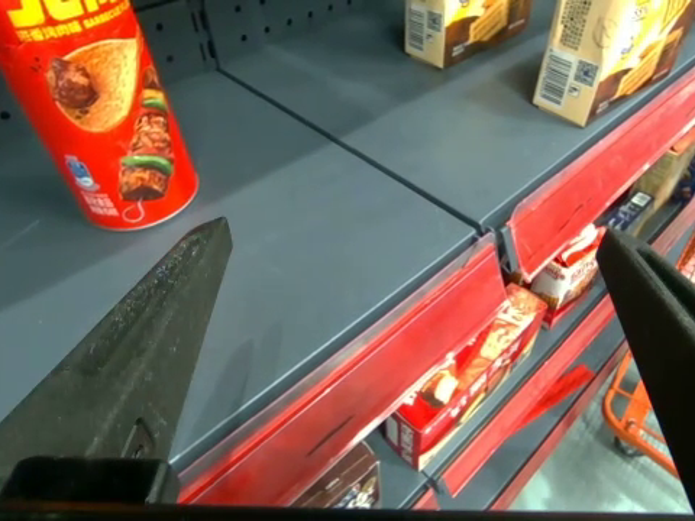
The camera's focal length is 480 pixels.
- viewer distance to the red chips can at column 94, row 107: 22.7 cm.
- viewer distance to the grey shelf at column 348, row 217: 26.8 cm.
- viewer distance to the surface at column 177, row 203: 27.7 cm.
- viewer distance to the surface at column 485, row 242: 25.7 cm.
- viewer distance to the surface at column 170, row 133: 26.0 cm.
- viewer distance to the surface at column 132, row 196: 25.9 cm.
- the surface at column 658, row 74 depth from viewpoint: 34.3 cm.
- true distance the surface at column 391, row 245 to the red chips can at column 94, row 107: 15.5 cm.
